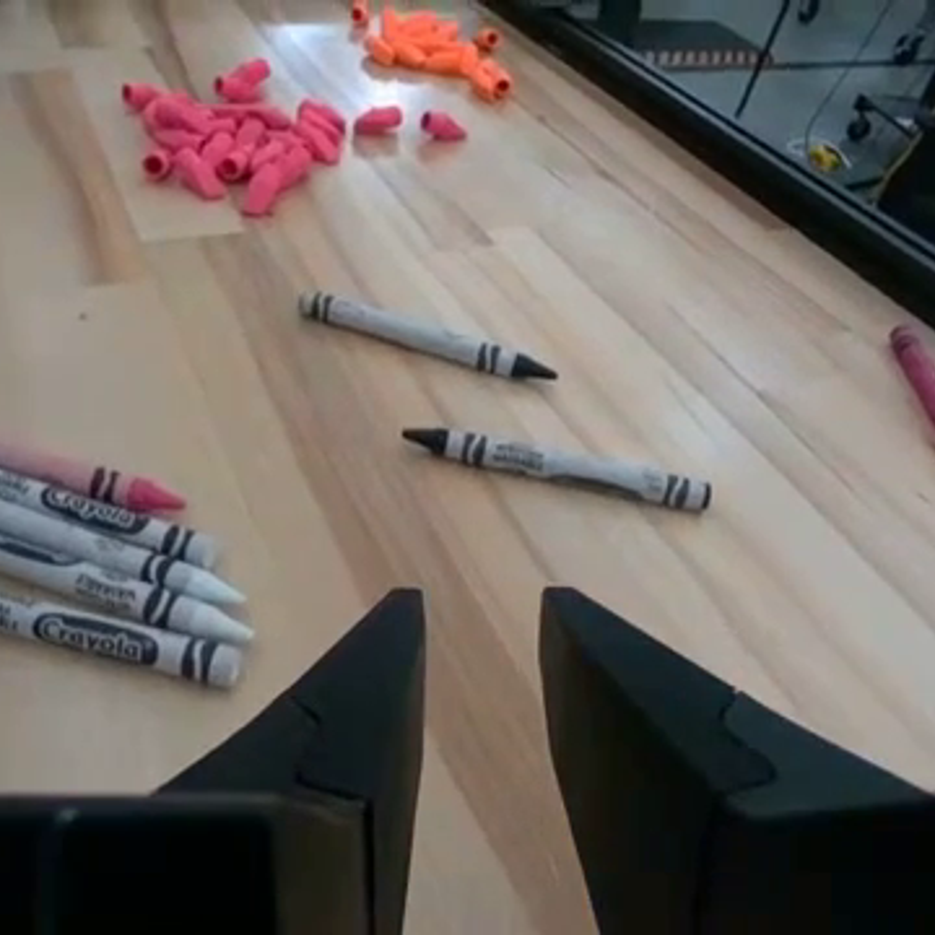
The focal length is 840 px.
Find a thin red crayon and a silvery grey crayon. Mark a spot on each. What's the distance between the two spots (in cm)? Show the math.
Thin red crayon: pixel (910, 349), depth ≈ 32.0 cm
Silvery grey crayon: pixel (331, 310), depth ≈ 29.0 cm
Gap in the image plane ≈ 21.9 cm
Depth gap = 32.0 − 29.0 = 3.0 cm
Total distance = √(gap in the image plane² + depth gap²) = √(21.9² + 3.0²) = 22.1 cm
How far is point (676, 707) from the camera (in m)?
0.071
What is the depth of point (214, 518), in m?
0.223
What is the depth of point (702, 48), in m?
3.364
